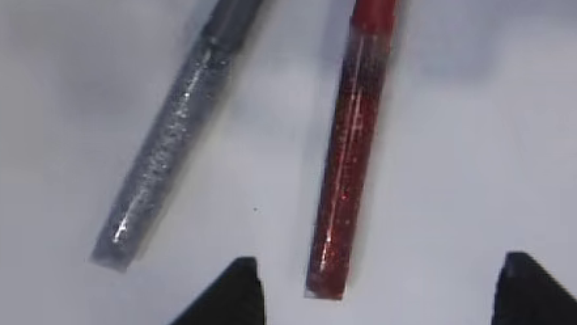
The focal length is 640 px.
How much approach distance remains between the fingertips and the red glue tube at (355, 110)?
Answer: Approximately 9.2 centimetres.
